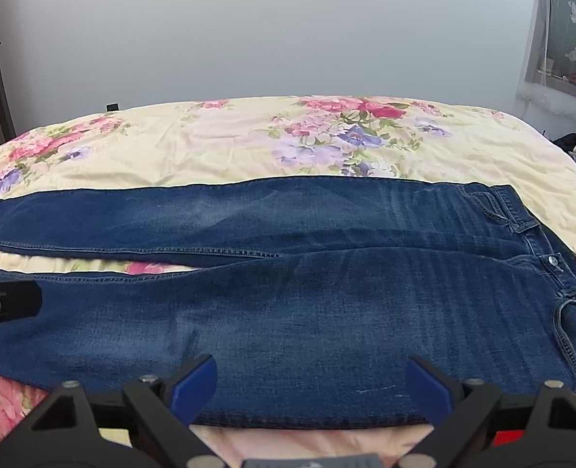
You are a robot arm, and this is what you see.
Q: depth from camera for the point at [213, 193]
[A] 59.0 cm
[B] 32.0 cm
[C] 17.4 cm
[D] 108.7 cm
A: A
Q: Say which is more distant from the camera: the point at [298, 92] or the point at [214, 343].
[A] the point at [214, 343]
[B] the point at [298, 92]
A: B
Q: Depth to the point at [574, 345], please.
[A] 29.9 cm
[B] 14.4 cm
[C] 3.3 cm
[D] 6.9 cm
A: A
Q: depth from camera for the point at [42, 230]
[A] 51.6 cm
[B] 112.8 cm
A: A
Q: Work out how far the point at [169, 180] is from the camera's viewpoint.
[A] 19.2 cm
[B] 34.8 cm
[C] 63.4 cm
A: C
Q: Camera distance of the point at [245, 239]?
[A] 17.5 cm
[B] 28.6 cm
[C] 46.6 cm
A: C
